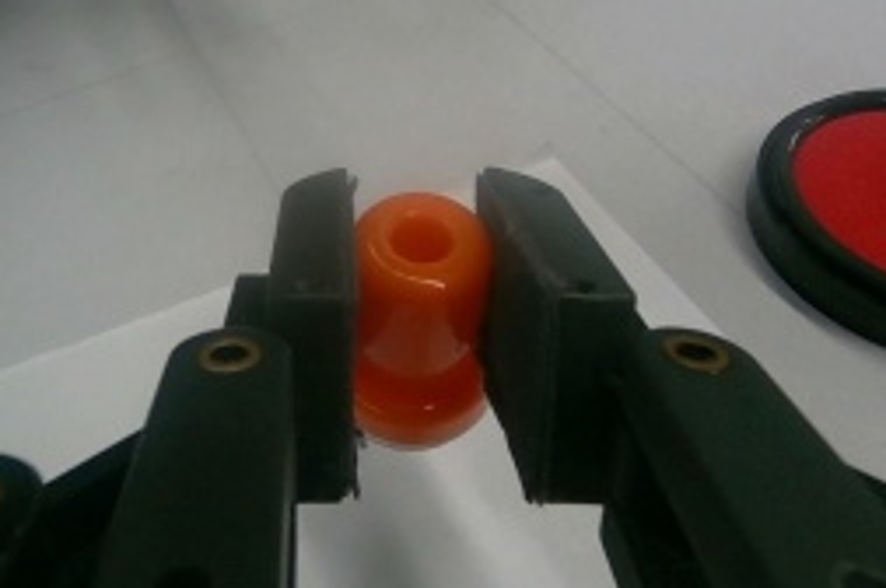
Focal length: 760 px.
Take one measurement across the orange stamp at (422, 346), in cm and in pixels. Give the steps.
Real span ~ 3.2 cm
Edges: (420, 446), (426, 194)
Span in the image = sqrt((426 - 420)**2 + (446 - 194)**2) = 252 px
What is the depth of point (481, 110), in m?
0.209
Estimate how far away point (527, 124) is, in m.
0.204
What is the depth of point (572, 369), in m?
0.071
